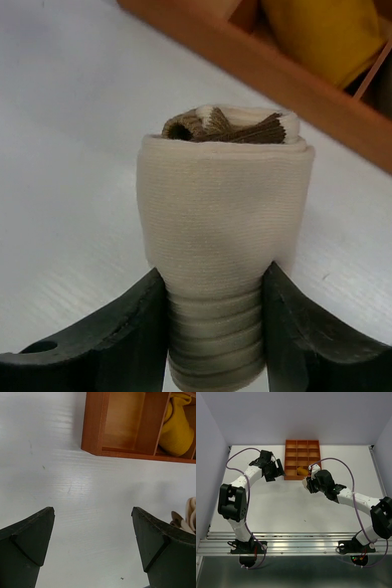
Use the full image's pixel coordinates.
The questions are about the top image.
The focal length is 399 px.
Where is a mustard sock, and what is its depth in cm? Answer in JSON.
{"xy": [320, 16], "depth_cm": 21.6}
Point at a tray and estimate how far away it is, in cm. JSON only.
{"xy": [380, 147], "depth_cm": 22.9}
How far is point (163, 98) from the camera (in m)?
0.260
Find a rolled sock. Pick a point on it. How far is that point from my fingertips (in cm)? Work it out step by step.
Where the fingertips would meet: at (217, 271), depth ≈ 14.9 cm
Rolled sock: at (224, 197), depth ≈ 11.3 cm
Forward = object depth - fingertip depth = 11.3 - 14.9 = -3.6 cm
Right of the fingertips ≈ 0.3 cm
Down from the fingertips ≈ -2.6 cm
Straight-line distance = √(forward² + right² + down²) = √((-3.6)² + 0.3² + (-2.6)²) = 4.5 cm
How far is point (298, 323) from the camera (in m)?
0.087
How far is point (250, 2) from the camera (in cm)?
23.6
